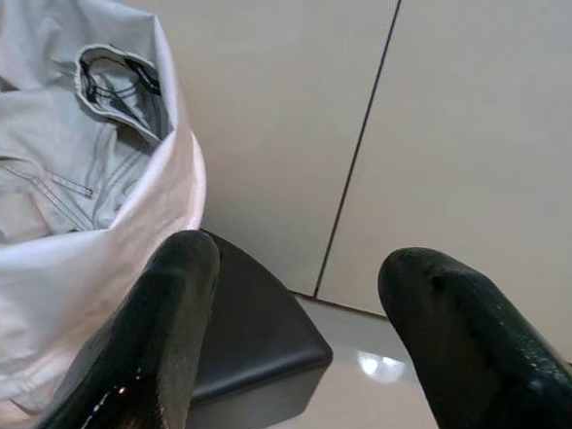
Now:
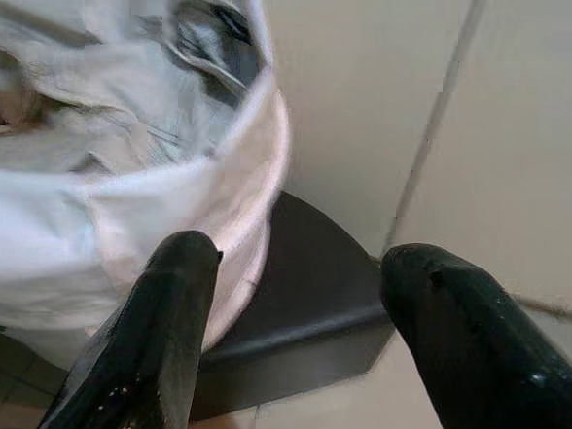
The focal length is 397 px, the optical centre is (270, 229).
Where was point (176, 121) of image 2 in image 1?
[89, 171]
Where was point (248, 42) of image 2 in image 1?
[160, 95]
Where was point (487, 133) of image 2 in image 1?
[403, 181]
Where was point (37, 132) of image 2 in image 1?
out of view
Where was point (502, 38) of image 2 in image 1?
[408, 98]
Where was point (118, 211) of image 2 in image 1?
[0, 285]
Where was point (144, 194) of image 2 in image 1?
[30, 266]
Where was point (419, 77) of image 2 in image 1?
[338, 128]
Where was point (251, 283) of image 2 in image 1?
hidden
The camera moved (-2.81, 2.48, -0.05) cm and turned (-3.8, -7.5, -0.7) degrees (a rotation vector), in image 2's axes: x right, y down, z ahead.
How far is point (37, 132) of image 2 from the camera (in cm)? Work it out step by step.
Match in image 1: out of view, so can't triangulate
Estimated depth ≈ 34.9 cm
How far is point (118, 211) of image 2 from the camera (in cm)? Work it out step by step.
Match in image 1: (0, 285)
Lens distortion: small
Without the rotation = (0, 285) rotated by (3.8, 7.5, 0.7) degrees = (71, 252)
Parallax in x = 71 - 118 = -47 px
Pixels from centre = 71 - 270 = -199 px
Depth = (focal length * move right - pixels from centre * move ahead) / parallax = (397 * (-2.81) - (-199) * (-0.05)) / (-47) = (-1115.57 - 9.95) / (-47) = -1125.52 / (-47) = 23.9 cm
